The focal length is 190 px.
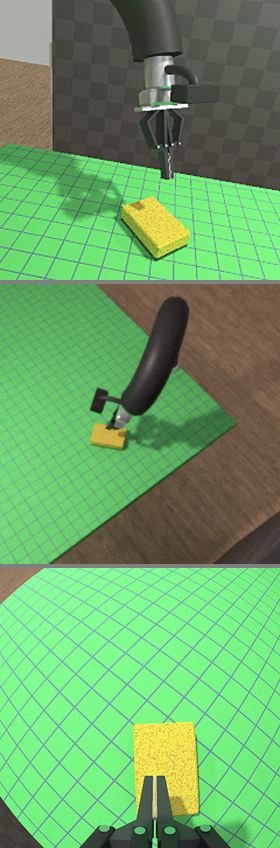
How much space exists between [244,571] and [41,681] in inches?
18.84

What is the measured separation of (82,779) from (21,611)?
0.347 meters

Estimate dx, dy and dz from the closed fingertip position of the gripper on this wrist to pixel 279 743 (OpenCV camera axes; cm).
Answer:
(18.9, -0.1, 9.7)

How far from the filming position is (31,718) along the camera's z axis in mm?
249

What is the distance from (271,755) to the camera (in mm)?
216

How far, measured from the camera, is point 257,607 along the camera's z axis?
0.282 meters

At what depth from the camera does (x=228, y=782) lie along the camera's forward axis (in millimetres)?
212

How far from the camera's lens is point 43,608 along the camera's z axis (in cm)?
30.4

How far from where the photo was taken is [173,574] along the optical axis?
0.309 m

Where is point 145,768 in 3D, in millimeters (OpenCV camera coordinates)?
(6, 64, 194)

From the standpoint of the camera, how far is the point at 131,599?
0.294m

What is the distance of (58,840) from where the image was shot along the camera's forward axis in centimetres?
20.3

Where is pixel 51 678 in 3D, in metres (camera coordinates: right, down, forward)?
(-0.133, -0.043, 0.262)

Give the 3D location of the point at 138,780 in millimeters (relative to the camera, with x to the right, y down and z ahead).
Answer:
(-2, 76, 191)

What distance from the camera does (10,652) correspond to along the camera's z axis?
0.929 feet

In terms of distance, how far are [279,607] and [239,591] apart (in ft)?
0.316

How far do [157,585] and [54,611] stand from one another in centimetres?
19.4

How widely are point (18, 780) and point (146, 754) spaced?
196 mm
